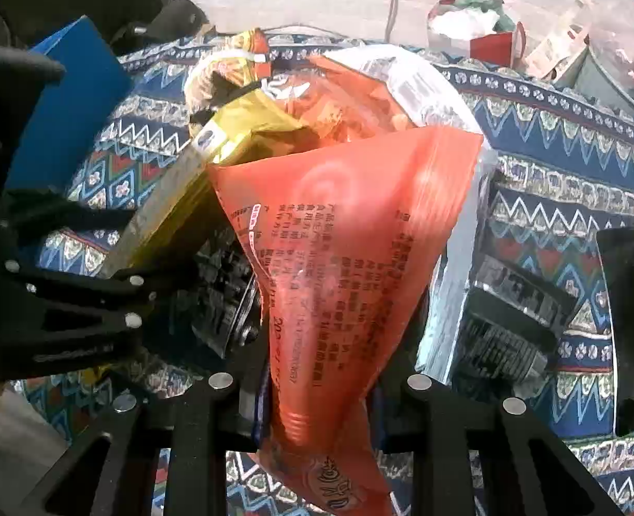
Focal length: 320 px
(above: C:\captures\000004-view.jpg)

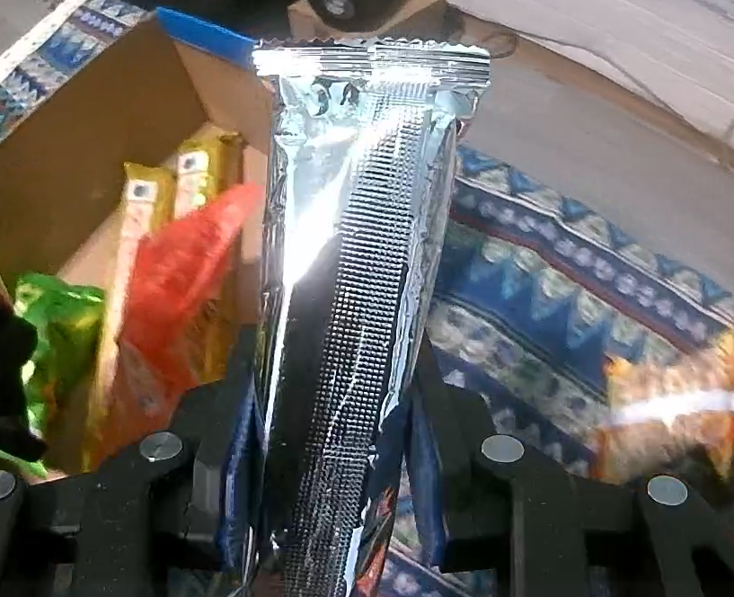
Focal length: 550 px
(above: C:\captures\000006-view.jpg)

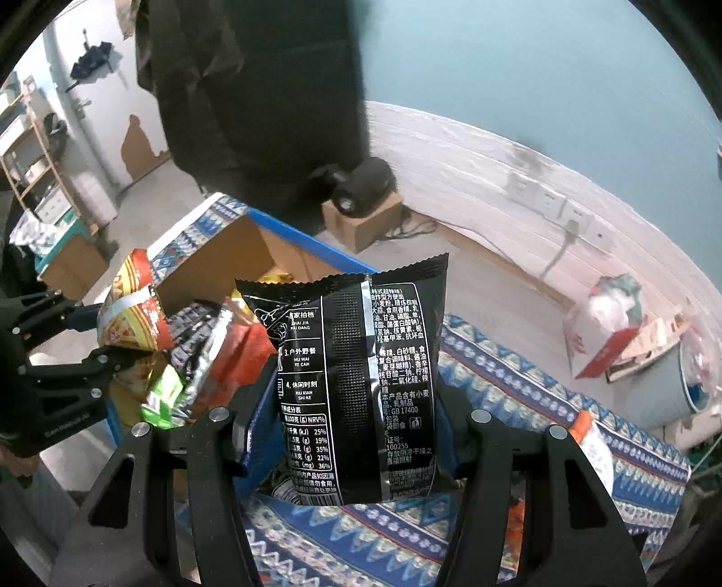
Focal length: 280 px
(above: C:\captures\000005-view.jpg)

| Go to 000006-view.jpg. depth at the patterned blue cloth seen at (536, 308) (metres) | 0.305 |
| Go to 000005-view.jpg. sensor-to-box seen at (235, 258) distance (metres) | 0.364 |
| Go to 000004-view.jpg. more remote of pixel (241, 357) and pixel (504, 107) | pixel (504, 107) |
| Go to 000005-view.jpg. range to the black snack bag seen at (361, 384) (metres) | 0.090 |
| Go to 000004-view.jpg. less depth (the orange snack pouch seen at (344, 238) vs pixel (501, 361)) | orange snack pouch seen at (344, 238) |
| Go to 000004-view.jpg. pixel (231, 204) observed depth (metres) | 0.098 |
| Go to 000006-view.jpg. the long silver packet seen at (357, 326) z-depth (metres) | 0.093 |
